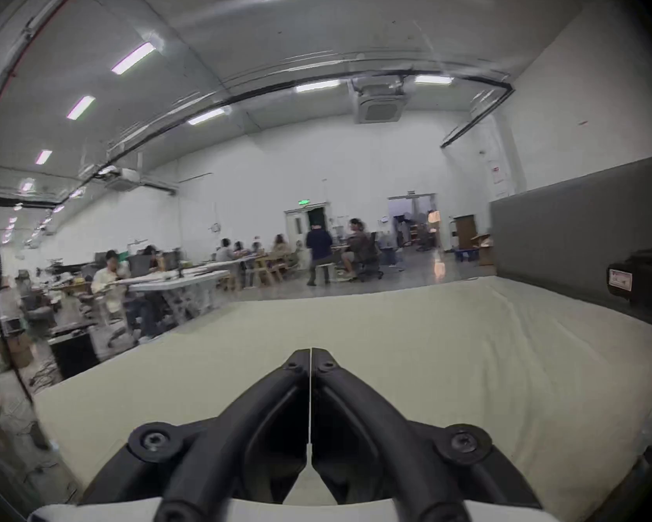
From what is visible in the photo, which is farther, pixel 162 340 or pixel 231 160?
pixel 231 160

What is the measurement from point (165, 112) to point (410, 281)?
7.197 meters

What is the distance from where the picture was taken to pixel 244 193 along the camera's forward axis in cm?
731.1

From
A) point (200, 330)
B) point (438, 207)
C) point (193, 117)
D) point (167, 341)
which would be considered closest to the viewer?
point (167, 341)

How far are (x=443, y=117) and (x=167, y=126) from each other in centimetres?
892.5

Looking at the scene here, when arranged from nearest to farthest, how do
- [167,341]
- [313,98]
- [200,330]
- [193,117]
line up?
[167,341], [200,330], [193,117], [313,98]

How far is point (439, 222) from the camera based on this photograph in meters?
7.066

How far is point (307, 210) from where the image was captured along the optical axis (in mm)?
7248

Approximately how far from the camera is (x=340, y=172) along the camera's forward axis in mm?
7083

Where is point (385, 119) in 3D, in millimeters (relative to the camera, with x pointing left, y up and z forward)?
(-1324, 2984, 4015)

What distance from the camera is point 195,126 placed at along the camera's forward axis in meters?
5.602

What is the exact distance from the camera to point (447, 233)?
701.9 cm

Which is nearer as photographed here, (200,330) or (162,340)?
(162,340)

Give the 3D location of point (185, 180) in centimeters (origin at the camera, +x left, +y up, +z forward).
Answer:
(564.1, 326.5, 737.4)

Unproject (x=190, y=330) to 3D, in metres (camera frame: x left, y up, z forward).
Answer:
(0.698, -0.373, 0.983)

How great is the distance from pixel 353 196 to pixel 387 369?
7048mm

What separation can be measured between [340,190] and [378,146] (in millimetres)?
2131

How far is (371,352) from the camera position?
2.215ft

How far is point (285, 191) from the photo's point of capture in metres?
7.239

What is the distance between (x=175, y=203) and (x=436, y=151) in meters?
10.311

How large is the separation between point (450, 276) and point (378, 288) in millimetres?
1495

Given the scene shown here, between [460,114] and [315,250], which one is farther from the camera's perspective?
[460,114]

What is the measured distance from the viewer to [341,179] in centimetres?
710.5
